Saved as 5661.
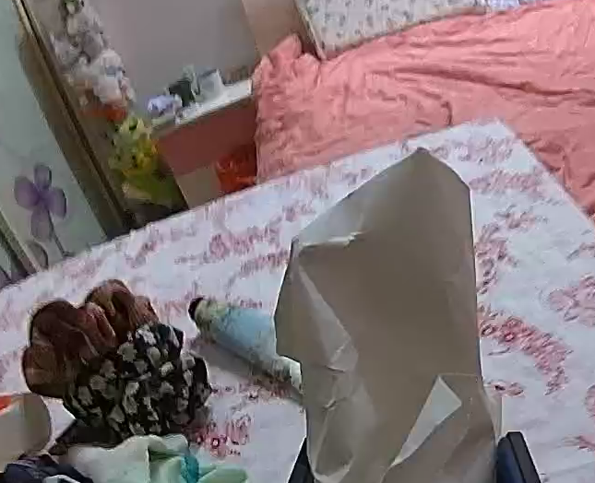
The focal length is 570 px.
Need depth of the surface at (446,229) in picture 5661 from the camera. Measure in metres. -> 0.101
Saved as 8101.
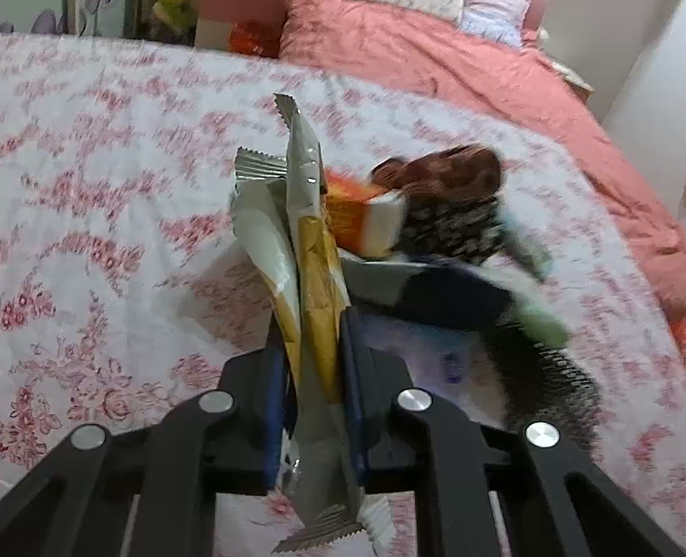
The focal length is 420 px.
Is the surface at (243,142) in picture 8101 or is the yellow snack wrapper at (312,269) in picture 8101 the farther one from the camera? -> surface at (243,142) in picture 8101
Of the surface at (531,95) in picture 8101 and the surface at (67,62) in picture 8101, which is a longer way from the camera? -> surface at (531,95) in picture 8101
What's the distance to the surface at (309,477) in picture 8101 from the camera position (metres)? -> 0.096
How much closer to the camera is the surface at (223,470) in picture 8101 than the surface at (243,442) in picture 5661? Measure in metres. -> 0.206
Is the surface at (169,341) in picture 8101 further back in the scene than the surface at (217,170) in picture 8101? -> no
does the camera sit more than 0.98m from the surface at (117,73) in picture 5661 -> yes
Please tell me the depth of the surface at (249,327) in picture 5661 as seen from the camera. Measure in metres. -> 0.319
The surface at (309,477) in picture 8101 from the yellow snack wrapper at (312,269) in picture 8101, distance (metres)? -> 0.054
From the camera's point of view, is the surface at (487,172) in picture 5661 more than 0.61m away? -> no
